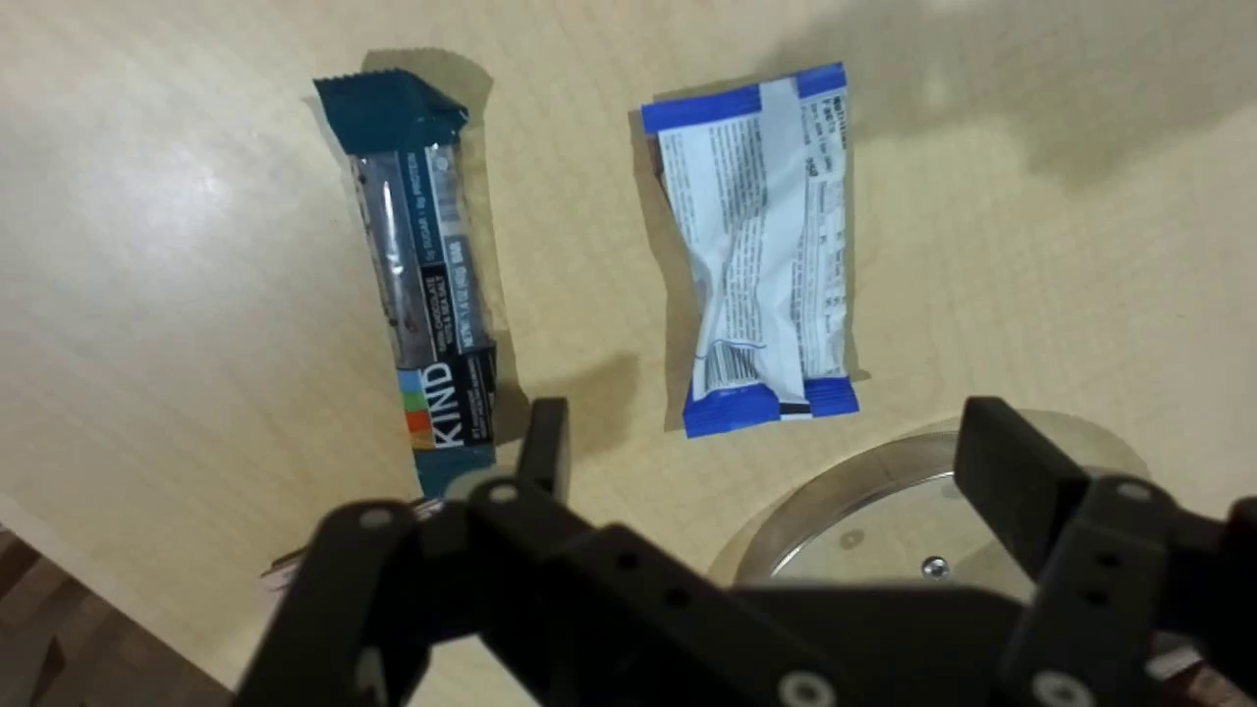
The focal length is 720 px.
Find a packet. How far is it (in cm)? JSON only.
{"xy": [748, 143], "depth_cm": 24.5}
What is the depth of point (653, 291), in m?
0.285
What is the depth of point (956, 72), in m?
0.256
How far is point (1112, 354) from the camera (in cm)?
31.7
